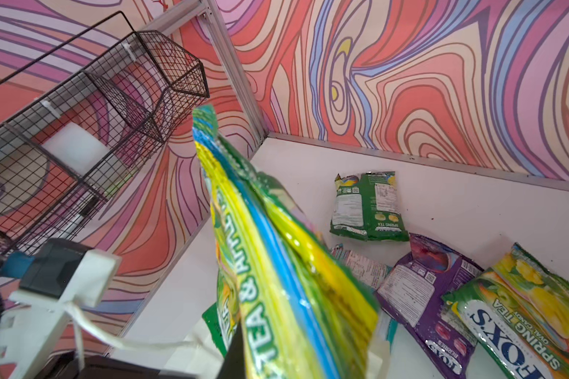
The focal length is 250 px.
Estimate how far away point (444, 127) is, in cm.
49.6
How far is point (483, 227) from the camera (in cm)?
41.7
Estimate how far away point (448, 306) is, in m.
0.335
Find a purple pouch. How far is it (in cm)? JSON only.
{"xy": [433, 269], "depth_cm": 35.9}
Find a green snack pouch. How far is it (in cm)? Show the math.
Pixel: (367, 217)
Opposite edges: (369, 240), (370, 172)
Span in the image = sqrt((370 - 369)^2 + (240 - 172)^2) = 68 px
Actual span: about 13.8 cm
Depth = focal length * actual span / span in the image = 250 * 13.8 / 68 = 50.7 cm
